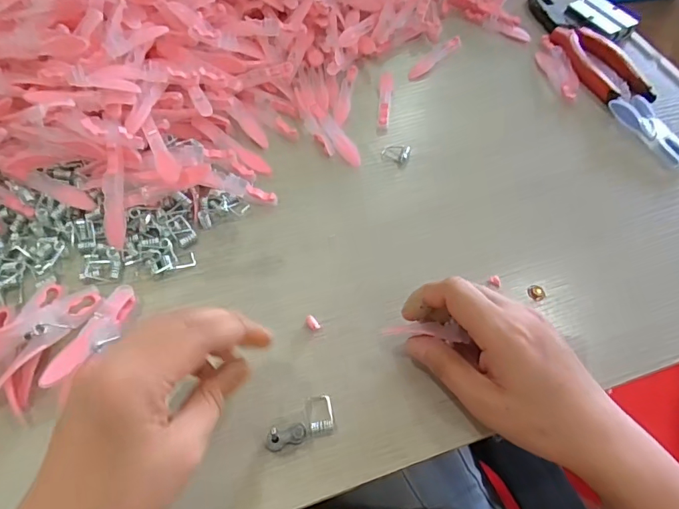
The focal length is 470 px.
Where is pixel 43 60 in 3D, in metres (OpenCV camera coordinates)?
(-0.242, -0.159, 0.382)

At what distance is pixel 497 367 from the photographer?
9.87 inches

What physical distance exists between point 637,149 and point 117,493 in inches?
18.15

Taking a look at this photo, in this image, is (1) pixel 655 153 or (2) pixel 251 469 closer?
(2) pixel 251 469

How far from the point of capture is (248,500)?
0.863ft

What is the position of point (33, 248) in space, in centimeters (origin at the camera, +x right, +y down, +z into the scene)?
(-22.1, -0.5, 33.7)

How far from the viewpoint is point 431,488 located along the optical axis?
35.5 centimetres

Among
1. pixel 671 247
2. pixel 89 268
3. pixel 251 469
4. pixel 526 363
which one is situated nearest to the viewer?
pixel 526 363

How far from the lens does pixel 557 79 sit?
455mm

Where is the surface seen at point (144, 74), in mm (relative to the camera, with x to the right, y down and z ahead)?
(-159, -147, 381)

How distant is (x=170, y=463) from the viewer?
0.678 feet

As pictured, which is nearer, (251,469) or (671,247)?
(251,469)

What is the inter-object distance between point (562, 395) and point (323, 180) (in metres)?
0.237

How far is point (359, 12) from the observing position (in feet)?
1.613

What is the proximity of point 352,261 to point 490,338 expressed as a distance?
0.126 m

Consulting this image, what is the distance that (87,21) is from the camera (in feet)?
1.223

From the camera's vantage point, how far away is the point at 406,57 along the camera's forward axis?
47.6cm

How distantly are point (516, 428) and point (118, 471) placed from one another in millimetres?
193

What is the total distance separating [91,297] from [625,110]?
0.470 meters

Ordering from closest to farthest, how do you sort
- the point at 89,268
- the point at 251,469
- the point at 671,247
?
1. the point at 251,469
2. the point at 89,268
3. the point at 671,247

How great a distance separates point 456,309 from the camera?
265 millimetres

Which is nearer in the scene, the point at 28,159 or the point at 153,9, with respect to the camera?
the point at 28,159

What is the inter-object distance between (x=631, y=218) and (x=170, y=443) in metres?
0.388
